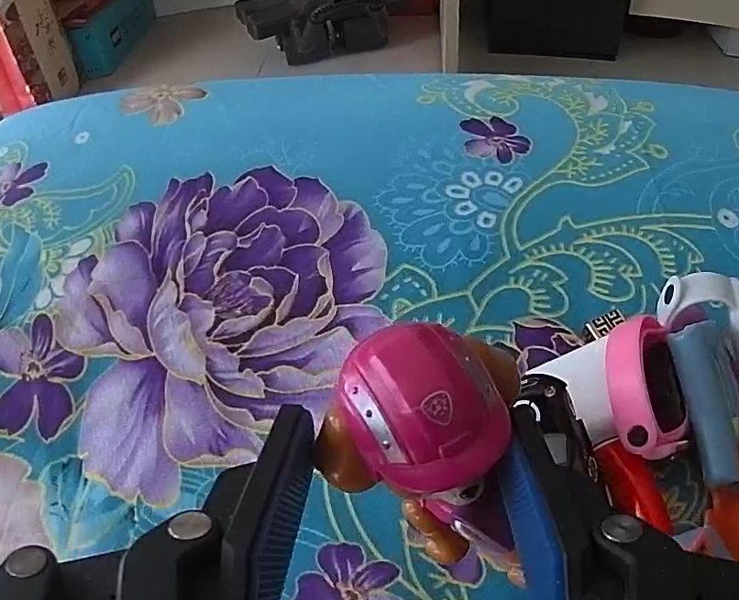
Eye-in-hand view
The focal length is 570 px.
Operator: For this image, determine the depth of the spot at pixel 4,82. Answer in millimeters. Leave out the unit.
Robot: 1092
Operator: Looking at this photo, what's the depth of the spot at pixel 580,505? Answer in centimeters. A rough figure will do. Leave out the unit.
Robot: 8
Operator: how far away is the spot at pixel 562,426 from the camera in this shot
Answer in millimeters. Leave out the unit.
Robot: 187
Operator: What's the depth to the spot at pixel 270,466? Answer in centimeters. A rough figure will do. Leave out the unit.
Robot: 10
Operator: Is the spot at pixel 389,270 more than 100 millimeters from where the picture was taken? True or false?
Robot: true
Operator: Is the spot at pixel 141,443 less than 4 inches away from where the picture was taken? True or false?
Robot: false
